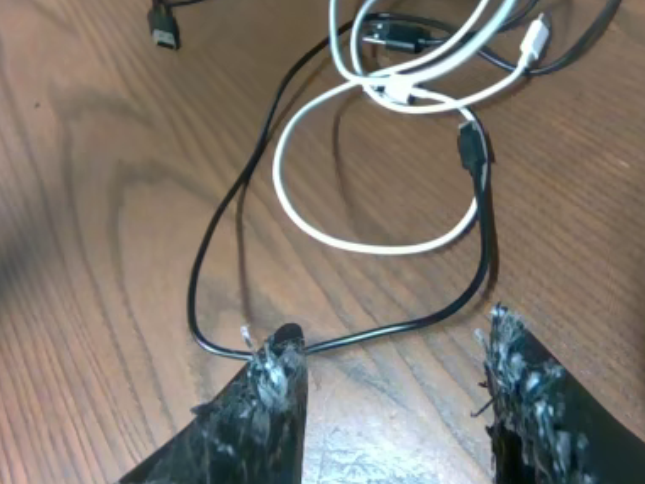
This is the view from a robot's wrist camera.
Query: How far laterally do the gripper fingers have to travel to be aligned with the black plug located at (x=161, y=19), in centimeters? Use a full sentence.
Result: Laterally, the black plug located at (x=161, y=19) lies away from the gripper tips by 15.0 centimeters to the left.
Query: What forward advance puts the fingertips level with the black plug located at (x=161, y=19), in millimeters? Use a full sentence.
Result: Along where the gripper points, the separation between its tips and the black plug located at (x=161, y=19) is 304 millimeters.
